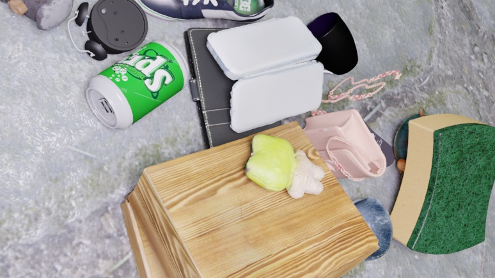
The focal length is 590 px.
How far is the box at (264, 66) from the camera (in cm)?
98.1
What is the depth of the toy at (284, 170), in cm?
80.9
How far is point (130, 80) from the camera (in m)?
0.82
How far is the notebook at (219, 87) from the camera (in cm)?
98.9
